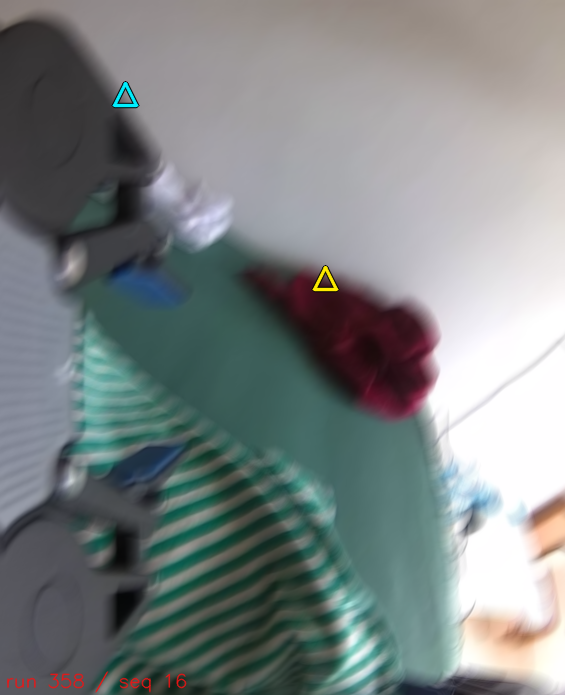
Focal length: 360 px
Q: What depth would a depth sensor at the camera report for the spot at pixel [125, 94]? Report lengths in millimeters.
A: 539 mm.
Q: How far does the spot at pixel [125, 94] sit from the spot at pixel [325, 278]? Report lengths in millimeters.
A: 557 mm.
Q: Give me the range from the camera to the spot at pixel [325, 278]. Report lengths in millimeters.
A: 691 mm.
